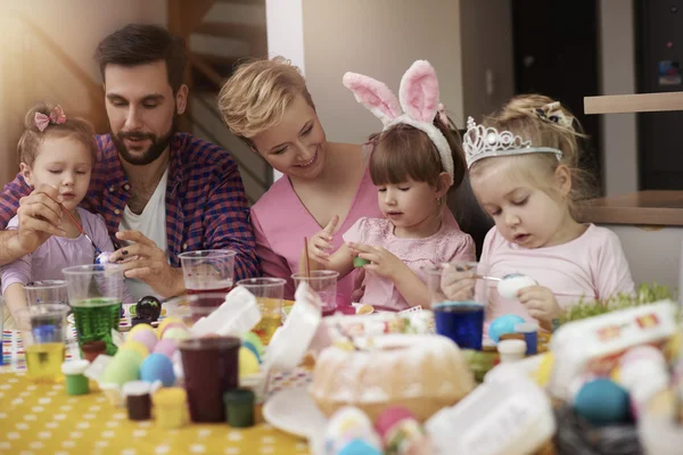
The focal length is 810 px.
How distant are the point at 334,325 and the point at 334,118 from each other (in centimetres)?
205

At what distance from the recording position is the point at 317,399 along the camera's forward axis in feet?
3.32

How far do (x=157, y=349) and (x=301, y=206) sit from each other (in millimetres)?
1378

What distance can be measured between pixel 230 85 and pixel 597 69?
3739mm

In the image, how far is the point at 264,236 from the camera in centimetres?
261

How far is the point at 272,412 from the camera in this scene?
1062 millimetres

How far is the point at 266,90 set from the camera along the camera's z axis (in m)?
2.35

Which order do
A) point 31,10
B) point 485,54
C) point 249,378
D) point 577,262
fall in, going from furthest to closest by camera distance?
point 485,54 > point 31,10 > point 577,262 > point 249,378

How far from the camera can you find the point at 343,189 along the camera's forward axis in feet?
8.50

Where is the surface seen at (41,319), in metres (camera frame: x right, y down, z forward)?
(-0.51, 0.16, 1.37)

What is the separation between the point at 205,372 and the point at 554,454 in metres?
0.45

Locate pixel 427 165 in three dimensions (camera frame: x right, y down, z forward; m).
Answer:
(0.23, -0.17, 2.18)

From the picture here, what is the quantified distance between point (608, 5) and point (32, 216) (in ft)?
13.8

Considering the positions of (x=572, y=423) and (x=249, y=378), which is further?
(x=249, y=378)

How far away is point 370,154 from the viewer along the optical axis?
8.03 feet

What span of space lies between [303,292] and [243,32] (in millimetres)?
2314

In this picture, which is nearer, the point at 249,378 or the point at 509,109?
the point at 249,378

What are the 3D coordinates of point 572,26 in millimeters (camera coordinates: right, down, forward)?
(1614, -1407, 5660)

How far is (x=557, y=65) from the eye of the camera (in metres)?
5.71

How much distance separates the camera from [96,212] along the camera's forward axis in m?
2.66

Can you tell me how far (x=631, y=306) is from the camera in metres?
1.31

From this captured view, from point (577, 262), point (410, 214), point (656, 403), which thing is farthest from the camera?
point (410, 214)

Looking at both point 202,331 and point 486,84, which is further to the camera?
point 486,84
